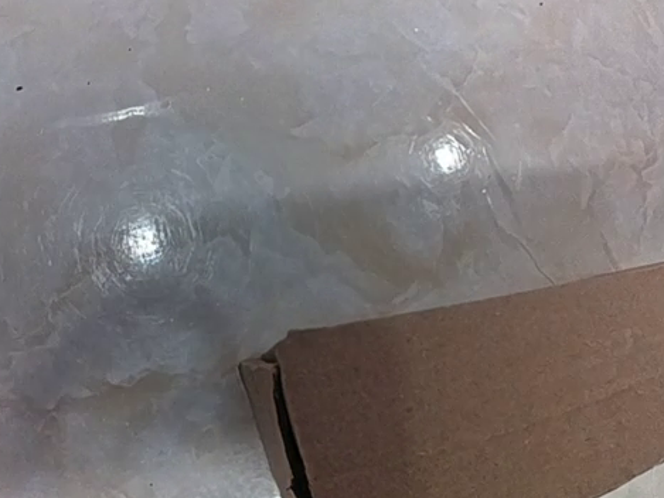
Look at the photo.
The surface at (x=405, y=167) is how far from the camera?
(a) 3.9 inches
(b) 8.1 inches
(b)
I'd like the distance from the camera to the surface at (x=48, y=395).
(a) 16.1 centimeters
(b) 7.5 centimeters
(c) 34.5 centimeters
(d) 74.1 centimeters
(a)
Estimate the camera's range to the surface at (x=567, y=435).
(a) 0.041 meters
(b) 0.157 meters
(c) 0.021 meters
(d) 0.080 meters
(d)
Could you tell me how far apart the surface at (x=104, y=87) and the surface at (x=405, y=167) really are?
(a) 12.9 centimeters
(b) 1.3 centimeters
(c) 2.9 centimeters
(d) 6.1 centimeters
(a)
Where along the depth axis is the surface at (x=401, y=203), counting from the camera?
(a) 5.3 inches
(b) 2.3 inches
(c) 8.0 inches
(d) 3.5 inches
(c)
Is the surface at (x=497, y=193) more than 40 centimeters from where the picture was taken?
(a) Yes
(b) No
(b)
